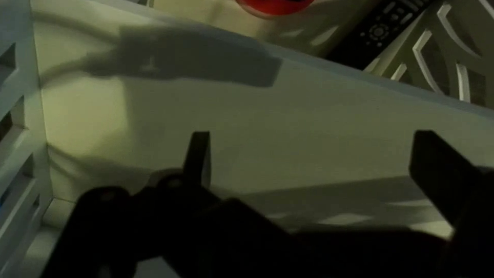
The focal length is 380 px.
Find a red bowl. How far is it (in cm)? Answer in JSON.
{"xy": [279, 3], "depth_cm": 49.2}
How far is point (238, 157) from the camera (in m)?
0.284
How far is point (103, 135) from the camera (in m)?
0.283
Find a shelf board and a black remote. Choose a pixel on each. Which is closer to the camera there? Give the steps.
Shelf board: at (270, 113), depth ~ 25.2 cm
Black remote: at (383, 19), depth ~ 50.7 cm
Compare the depths: 25.2 < 50.7
Closer: shelf board
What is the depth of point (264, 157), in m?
0.280
